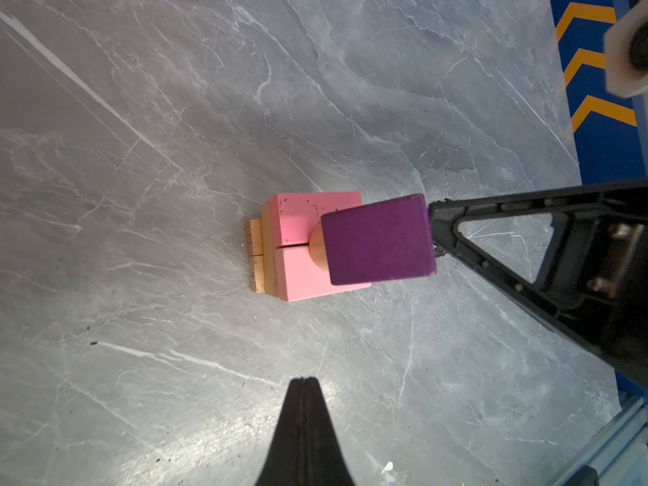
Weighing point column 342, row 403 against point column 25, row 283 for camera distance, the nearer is point column 25, row 283.
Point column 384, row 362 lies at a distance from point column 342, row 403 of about 5 centimeters.
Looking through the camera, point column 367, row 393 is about 25 centimeters away.
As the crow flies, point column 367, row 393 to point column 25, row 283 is 25 centimeters.
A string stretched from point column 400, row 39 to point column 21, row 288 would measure 38 centimeters.
